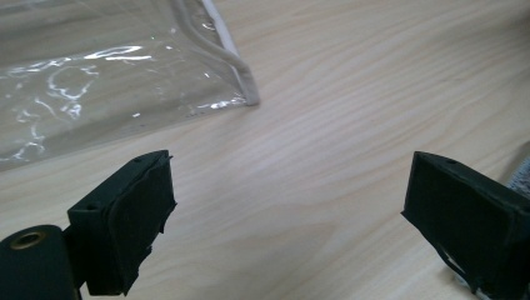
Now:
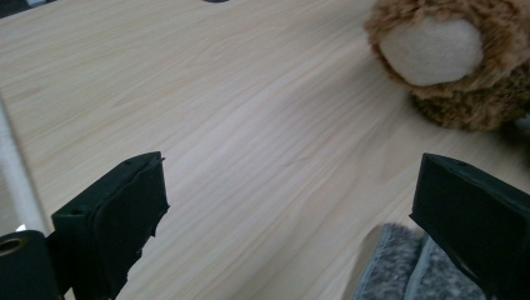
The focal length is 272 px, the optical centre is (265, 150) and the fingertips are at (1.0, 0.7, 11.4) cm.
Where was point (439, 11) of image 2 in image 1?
out of view
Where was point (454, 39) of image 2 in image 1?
out of view
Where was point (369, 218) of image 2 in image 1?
[522, 133]
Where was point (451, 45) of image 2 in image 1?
out of view
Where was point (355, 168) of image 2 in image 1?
[509, 95]
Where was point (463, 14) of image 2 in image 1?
out of view
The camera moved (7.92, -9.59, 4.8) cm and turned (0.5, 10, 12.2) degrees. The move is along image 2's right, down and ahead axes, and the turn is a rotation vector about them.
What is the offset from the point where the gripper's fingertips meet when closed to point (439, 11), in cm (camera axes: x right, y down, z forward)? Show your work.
Match in image 1: out of view, so can't triangulate
Depth by eye ≈ 16.4 cm
Right of the camera = (x - centre x) · depth / focal length = (439 - 265) · 16.4 / 272 = 10.5 cm
Down from the camera = (y - centre y) · depth / focal length = (11 - 150) · 16.4 / 272 = -8.4 cm
From the fingertips = (right, down, depth) - fingertips = (10.5, -8.4, 16.4) - (1.0, 0.7, 11.4) = (9.5, -9.1, 5.0) cm
Between the fingers? no
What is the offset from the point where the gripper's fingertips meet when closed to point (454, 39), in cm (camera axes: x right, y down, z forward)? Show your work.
Match in image 1: out of view, so can't triangulate
Depth by eye ≈ 16.8 cm
Right of the camera = (x - centre x) · depth / focal length = (454 - 265) · 16.8 / 272 = 11.7 cm
Down from the camera = (y - centre y) · depth / focal length = (39 - 150) · 16.8 / 272 = -6.9 cm
From the fingertips = (right, down, depth) - fingertips = (11.7, -6.9, 16.8) - (1.0, 0.7, 11.4) = (10.7, -7.6, 5.4) cm
Between the fingers? no
